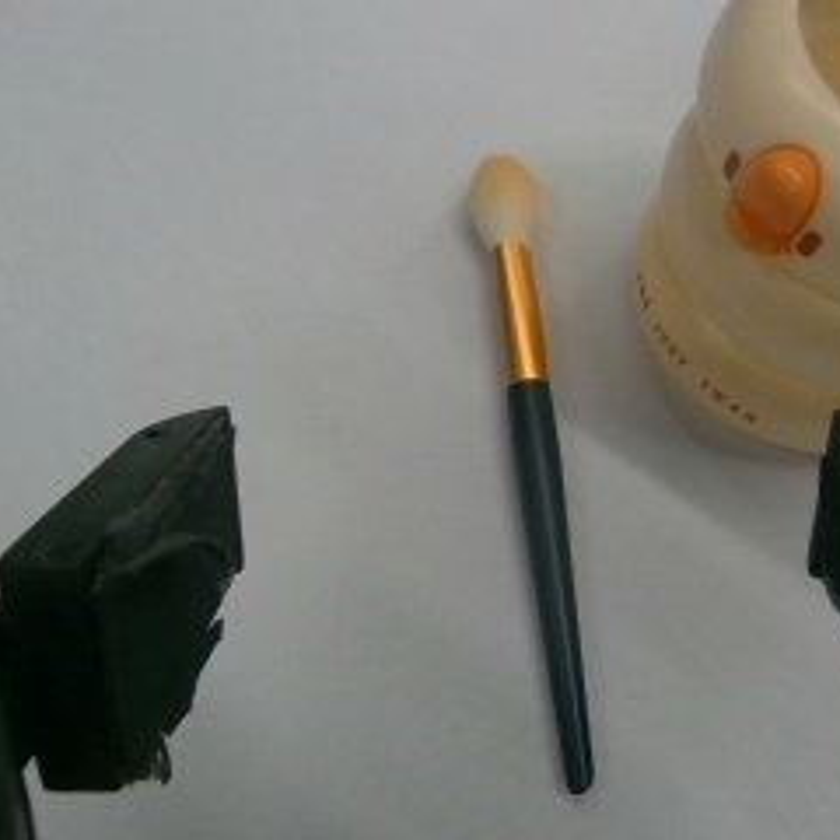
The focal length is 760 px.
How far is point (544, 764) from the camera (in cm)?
18.4
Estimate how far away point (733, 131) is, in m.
0.153
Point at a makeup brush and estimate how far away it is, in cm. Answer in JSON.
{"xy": [502, 201], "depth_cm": 23.5}
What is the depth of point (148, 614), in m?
0.072
